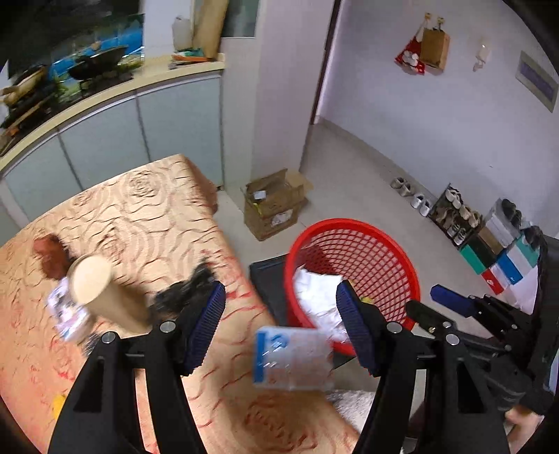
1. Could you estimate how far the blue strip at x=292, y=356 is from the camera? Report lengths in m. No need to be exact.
0.19m
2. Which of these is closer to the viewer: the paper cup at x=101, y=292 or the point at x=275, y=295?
the paper cup at x=101, y=292
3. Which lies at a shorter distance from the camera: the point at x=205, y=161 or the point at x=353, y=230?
the point at x=353, y=230
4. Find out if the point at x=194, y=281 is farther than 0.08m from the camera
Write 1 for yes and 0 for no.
1
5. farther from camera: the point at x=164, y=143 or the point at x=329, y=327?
the point at x=164, y=143
